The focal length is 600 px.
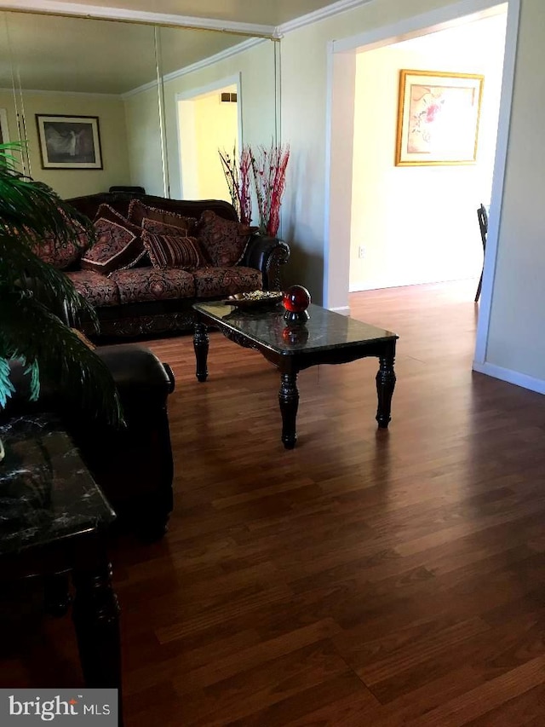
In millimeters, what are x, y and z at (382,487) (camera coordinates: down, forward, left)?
(513, 2477, -458)

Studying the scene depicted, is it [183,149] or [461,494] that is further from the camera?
[183,149]

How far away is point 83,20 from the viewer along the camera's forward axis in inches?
190

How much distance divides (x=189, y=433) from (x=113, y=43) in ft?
12.7

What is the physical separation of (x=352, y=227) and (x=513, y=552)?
4782mm

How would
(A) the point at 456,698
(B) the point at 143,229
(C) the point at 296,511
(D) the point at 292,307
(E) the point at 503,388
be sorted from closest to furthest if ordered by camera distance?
(A) the point at 456,698, (C) the point at 296,511, (D) the point at 292,307, (E) the point at 503,388, (B) the point at 143,229

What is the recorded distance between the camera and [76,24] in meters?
4.82

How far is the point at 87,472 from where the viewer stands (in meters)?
1.35

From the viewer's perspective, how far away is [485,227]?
17.9 feet

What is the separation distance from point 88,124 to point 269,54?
179 centimetres

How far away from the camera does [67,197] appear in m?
5.39

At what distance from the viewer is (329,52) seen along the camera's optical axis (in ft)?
16.0

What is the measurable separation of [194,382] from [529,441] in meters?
1.95

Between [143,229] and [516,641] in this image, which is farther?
[143,229]

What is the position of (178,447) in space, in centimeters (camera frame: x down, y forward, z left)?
(40, 285, 45)

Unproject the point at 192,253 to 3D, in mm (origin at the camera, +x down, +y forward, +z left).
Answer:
(-903, 4895, 661)

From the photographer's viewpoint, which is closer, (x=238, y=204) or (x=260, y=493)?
(x=260, y=493)

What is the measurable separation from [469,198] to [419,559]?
5.85 metres

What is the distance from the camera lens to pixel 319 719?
1.42m

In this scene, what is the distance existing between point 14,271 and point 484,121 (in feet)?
22.3

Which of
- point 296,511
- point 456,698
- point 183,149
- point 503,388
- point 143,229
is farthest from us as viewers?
point 183,149

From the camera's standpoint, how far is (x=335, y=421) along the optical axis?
3.14 m

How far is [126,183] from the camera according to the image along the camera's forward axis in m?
5.63
